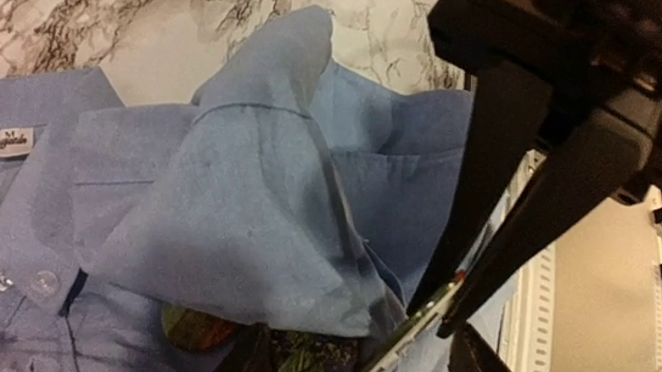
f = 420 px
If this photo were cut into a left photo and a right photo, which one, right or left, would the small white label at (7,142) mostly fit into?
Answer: Left
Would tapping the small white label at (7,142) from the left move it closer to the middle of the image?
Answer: Yes
